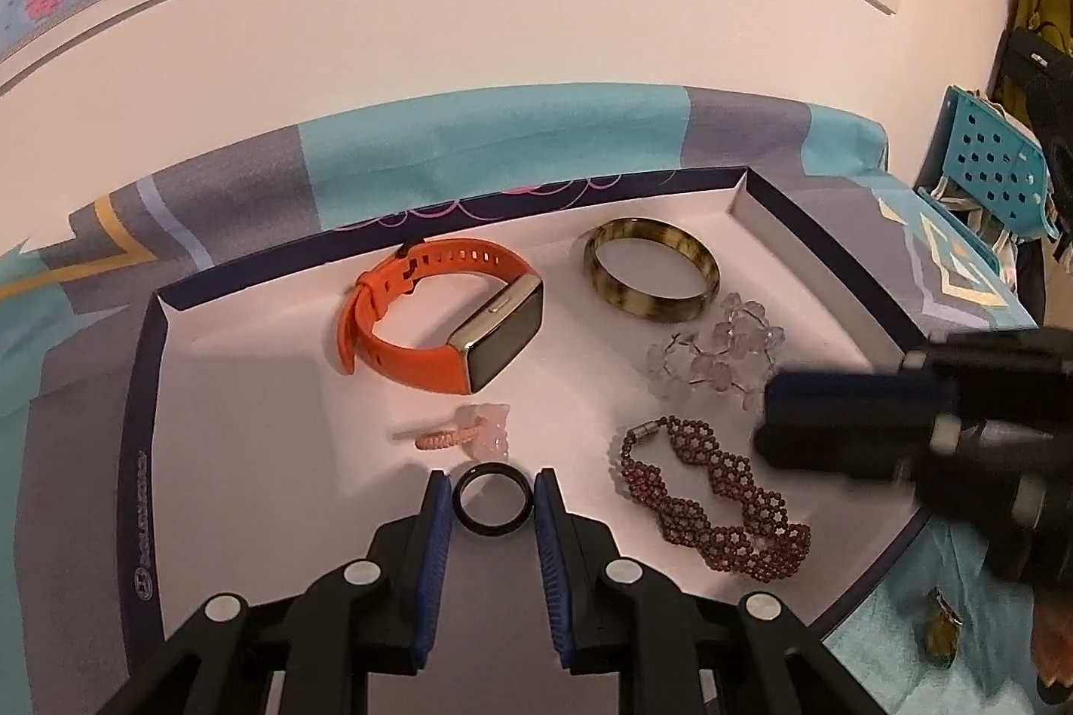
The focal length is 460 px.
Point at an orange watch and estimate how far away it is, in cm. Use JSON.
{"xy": [488, 341], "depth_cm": 14.1}
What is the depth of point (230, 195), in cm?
19.9
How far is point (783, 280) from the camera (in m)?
0.20
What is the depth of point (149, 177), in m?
0.18
